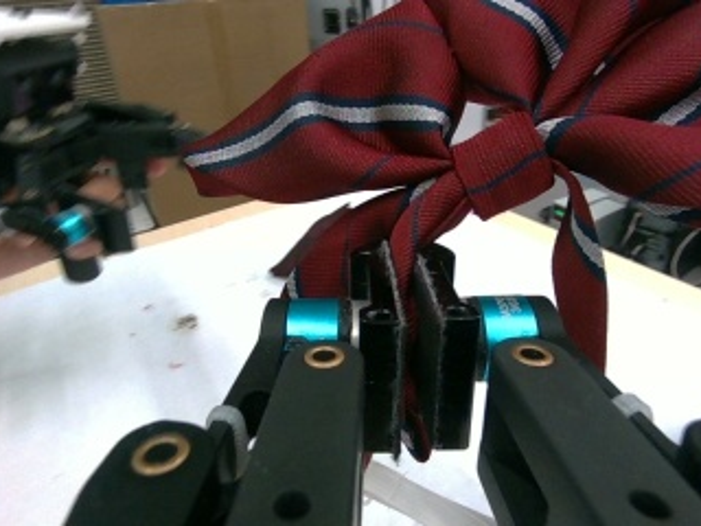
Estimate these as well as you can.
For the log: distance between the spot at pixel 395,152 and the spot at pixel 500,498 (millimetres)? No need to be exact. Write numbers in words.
Seventy millimetres.
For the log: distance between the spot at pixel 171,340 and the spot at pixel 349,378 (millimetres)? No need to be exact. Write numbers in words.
Three hundred sixty-one millimetres.
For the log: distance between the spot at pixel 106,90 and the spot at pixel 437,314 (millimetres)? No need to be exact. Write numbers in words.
One thousand eight hundred ten millimetres.
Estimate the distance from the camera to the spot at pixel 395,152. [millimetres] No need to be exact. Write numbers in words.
One hundred five millimetres.
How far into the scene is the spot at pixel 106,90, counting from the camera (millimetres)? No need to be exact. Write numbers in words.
One thousand five hundred eighty millimetres.
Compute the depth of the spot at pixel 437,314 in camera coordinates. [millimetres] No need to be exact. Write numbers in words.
Eighty-three millimetres.
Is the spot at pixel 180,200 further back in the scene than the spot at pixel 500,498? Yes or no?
Yes.
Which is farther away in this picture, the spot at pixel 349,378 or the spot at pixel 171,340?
The spot at pixel 171,340.
